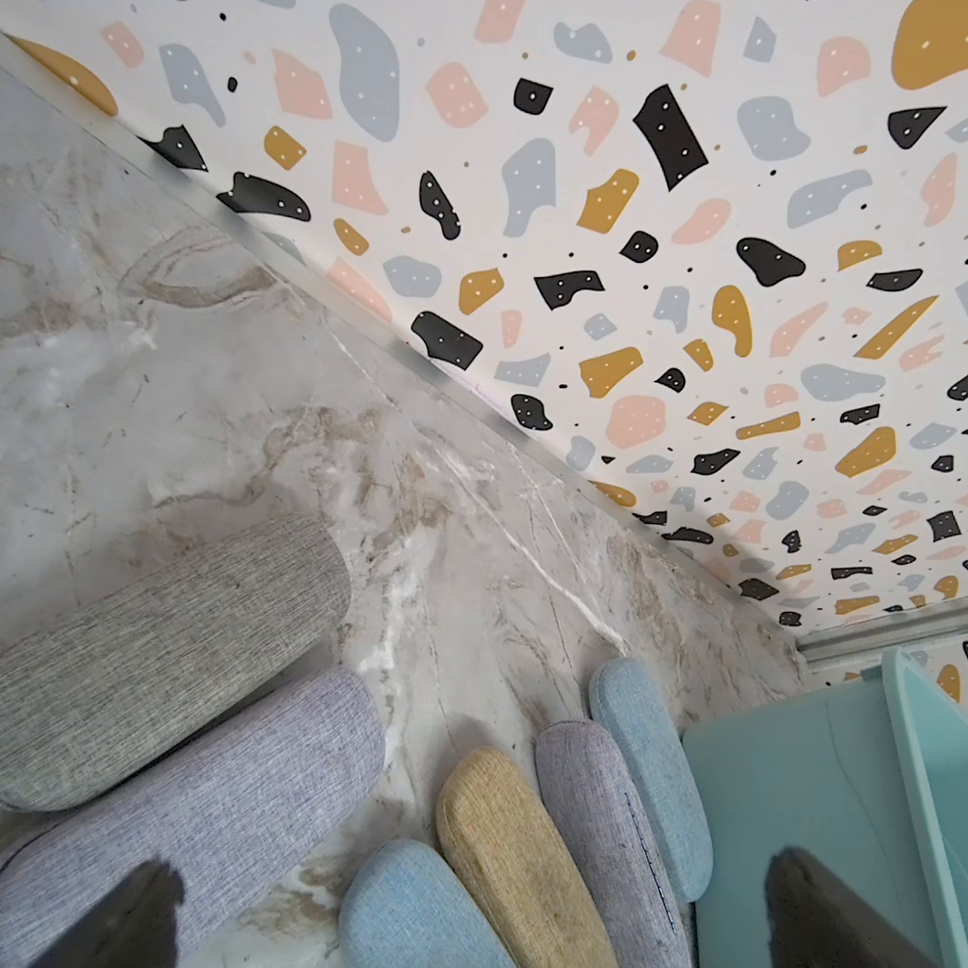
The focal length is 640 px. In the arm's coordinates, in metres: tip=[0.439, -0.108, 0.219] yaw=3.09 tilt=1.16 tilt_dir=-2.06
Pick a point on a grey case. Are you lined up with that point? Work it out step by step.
Grey case: at (159, 662)
Spot straight below the gripper: (66, 901)
Offset right in the picture ≈ 0.001 m
Offset up in the picture ≈ 0.072 m
Picture right, in the arm's axes = (cos(yaw), sin(yaw)) = (cos(3.09), sin(3.09)) = (-0.999, 0.052)
Picture up, in the arm's axes = (-sin(yaw), cos(yaw)) = (-0.052, -0.999)
Move = offset right * picture right + offset up * picture up = 0.001 * (-0.999, 0.052) + 0.072 * (-0.052, -0.999) = (-0.005, -0.072) m
Target = tip + move = (0.439, -0.108) + (-0.005, -0.072) = (0.434, -0.180) m
Length of the move = sqrt((-0.005)^2 + (-0.072)^2) = 0.072 m
Lined up (within 0.02 m)? 0.072 >= 0.02, so no
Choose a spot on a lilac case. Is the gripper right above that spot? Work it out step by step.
Lilac case: at (200, 800)
Spot straight below the gripper: (66, 901)
Offset right in the picture ≈ 0.027 m
Offset up in the picture ≈ 0.029 m
Picture right, in the arm's axes = (cos(yaw), sin(yaw)) = (cos(3.09), sin(3.09)) = (-0.999, 0.052)
Picture up, in the arm's axes = (-sin(yaw), cos(yaw)) = (-0.052, -0.999)
Move = offset right * picture right + offset up * picture up = 0.027 * (-0.999, 0.052) + 0.029 * (-0.052, -0.999) = (-0.028, -0.028) m
Target = tip + move = (0.439, -0.108) + (-0.028, -0.028) = (0.411, -0.136) m
Length of the move = sqrt((-0.028)^2 + (-0.028)^2) = 0.040 m
Lined up (within 0.02 m)? 0.040 >= 0.02, so no
